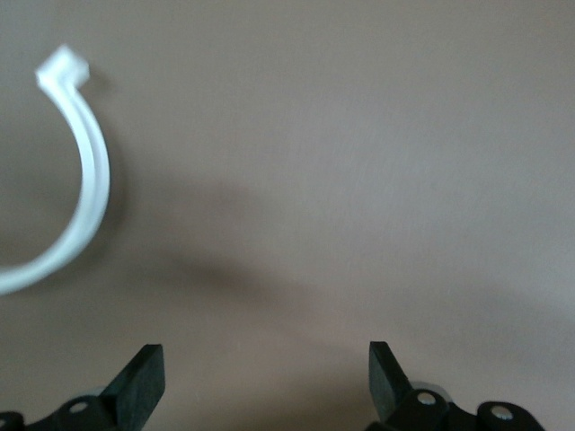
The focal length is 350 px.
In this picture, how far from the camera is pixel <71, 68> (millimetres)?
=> 223 millimetres
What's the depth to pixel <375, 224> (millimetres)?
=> 272 millimetres
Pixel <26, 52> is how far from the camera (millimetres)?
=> 225 millimetres
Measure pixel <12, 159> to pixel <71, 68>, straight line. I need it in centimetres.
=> 7.4 centimetres
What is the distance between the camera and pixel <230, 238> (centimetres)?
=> 25.9 centimetres
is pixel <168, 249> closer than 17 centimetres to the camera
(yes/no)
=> no
